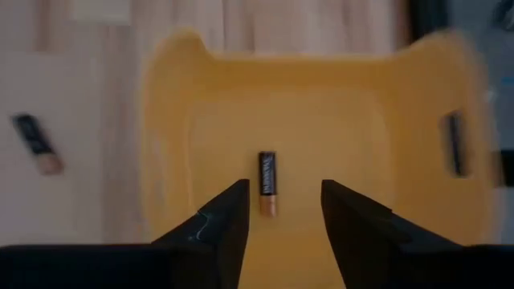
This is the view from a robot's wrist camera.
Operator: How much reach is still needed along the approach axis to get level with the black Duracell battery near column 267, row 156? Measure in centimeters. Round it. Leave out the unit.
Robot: 10
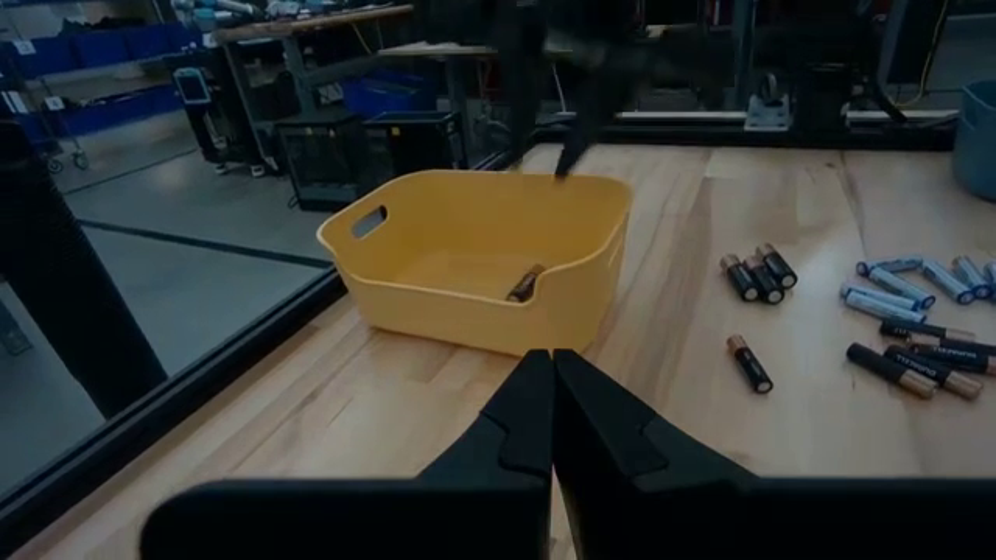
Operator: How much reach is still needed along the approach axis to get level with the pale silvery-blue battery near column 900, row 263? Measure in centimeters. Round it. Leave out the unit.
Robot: 25
